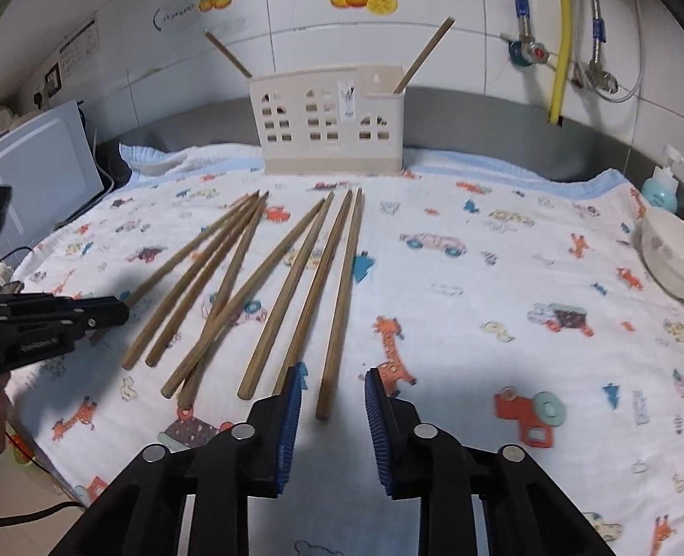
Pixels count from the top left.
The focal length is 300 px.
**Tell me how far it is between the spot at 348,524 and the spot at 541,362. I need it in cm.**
13.9 cm

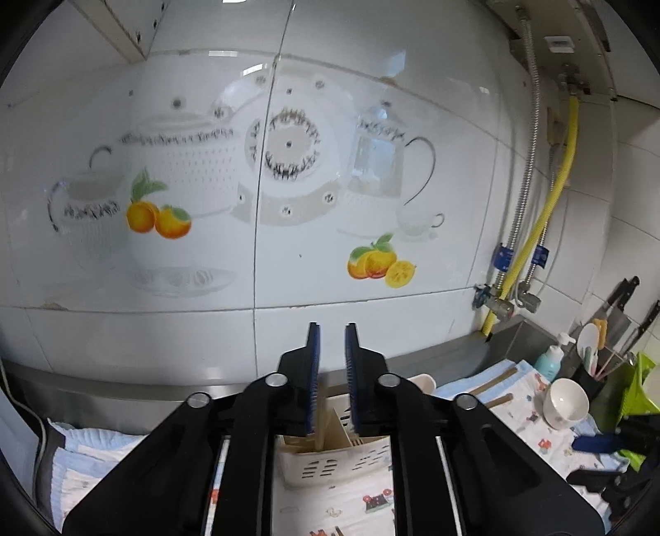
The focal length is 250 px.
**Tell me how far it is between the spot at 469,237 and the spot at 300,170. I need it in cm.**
26.8 cm

